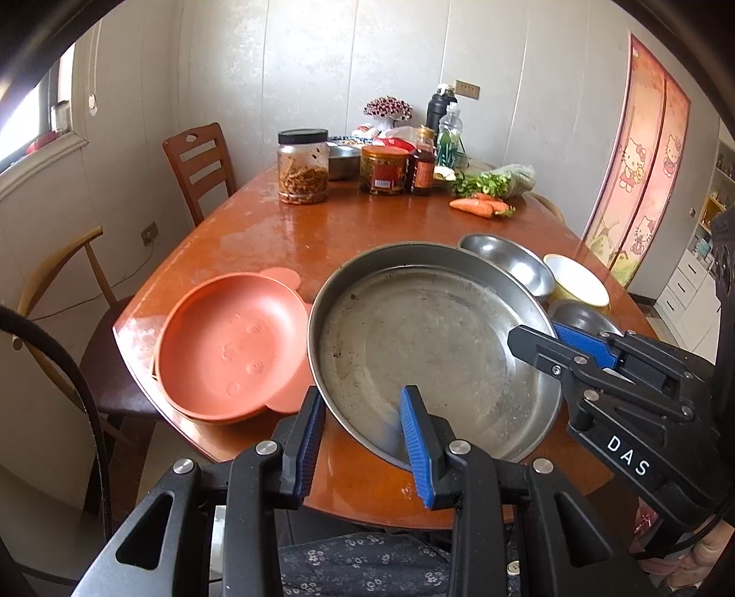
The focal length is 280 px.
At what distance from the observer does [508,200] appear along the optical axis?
0.65 m

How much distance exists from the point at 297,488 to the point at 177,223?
5.147 ft

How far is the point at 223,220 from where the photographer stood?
0.43 m

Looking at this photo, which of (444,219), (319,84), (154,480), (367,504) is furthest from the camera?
(319,84)

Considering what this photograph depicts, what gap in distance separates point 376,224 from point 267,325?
0.883 ft

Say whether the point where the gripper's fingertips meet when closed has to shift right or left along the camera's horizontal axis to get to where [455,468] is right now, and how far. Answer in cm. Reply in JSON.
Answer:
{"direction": "right", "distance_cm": 2.7}

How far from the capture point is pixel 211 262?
0.34m

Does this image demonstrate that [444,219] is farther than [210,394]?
Yes

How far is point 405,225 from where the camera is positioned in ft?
1.45

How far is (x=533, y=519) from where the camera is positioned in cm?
4.9

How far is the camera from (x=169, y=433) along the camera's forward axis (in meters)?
0.82

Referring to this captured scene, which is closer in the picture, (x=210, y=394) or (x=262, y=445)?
(x=262, y=445)

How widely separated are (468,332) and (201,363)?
8.22 inches

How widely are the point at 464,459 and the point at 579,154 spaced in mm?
1788

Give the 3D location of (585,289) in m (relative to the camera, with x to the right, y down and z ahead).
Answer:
(0.325, -0.047, 0.321)

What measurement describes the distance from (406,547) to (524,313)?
26.5 cm

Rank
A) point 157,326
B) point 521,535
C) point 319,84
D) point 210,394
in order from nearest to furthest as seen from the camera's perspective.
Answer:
point 521,535 → point 210,394 → point 157,326 → point 319,84

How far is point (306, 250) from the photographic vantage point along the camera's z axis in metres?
0.36

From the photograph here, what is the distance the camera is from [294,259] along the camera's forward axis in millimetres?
348

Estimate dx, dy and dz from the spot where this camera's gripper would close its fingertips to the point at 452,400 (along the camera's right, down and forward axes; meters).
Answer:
(0.047, 0.008, 0.011)

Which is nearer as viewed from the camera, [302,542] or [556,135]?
[302,542]

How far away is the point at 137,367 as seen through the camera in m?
0.21

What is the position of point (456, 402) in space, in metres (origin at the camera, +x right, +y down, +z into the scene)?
(0.049, 0.044, 0.141)

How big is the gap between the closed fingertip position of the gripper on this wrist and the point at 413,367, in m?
0.03

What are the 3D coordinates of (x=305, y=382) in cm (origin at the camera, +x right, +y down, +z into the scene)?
(-4.0, 4.1, 18.3)

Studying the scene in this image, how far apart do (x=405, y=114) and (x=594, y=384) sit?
3.908 ft

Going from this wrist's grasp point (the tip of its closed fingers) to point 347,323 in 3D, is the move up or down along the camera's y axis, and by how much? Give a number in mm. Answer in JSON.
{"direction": "up", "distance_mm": 33}
